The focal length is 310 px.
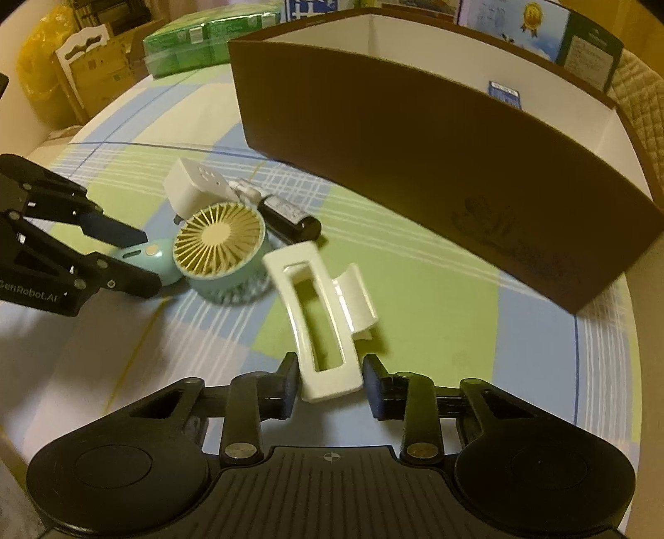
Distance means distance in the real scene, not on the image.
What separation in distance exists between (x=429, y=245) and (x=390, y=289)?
5.1 cm

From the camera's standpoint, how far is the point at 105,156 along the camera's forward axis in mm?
309

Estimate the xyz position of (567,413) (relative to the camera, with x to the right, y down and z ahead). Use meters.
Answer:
(0.160, 0.086, 0.152)

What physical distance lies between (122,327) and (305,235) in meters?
0.150

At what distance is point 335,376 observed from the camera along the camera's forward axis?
0.426ft

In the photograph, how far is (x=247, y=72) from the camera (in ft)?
0.670

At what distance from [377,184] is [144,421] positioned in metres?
0.218

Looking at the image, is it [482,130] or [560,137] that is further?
[482,130]

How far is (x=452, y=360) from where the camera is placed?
178mm

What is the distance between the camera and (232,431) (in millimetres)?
64

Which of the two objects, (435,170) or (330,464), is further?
(435,170)

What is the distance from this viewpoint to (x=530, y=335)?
0.604 feet

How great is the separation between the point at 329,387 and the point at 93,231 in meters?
0.189

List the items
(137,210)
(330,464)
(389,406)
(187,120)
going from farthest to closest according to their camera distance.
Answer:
(187,120) → (137,210) → (389,406) → (330,464)

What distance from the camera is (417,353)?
7.13 inches

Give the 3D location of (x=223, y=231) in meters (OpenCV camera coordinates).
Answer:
(-0.068, -0.036, 0.187)

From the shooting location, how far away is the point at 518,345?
7.12 inches

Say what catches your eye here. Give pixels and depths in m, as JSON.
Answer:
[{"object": "blue carton", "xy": [504, 93], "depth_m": 0.247}]
